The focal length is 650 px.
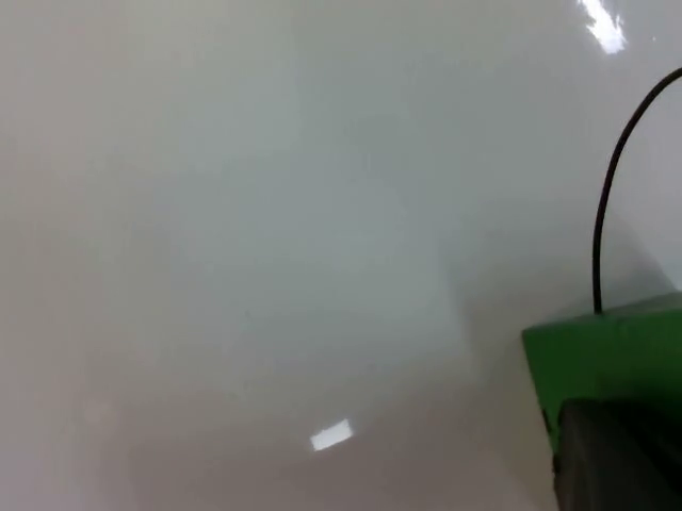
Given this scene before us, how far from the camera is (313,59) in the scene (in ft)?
0.51

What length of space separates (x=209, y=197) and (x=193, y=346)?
3.2 cm

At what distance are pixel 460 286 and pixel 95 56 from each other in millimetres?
95

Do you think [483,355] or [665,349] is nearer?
[665,349]

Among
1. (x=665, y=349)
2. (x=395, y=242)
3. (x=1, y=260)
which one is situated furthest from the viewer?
(x=395, y=242)

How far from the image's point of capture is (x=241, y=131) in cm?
14.6

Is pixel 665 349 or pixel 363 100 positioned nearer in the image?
pixel 665 349

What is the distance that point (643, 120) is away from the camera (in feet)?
0.59

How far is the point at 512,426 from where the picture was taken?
152 millimetres

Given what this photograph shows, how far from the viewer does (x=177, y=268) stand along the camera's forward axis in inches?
5.37

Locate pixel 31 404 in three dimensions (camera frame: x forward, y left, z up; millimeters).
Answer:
(124, 59, -26)

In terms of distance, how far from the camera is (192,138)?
0.468ft

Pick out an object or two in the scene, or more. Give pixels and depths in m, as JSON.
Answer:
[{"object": "green cube", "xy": [617, 358], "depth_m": 0.117}]

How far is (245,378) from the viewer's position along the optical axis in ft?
0.45

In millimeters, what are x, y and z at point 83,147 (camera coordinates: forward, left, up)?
(136, 54, 25)

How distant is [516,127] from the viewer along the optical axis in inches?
6.63

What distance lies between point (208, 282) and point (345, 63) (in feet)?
0.21

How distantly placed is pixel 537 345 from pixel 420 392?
2.8 centimetres
